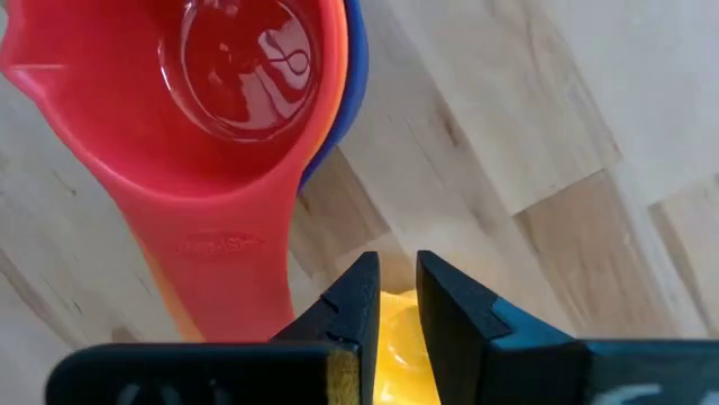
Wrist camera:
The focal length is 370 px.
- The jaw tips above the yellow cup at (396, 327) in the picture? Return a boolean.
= True
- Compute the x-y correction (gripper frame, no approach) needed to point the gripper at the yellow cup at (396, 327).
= 1 mm to the right and 44 mm down
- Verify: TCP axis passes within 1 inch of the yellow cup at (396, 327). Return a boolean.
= False
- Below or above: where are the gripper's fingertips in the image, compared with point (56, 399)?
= Above
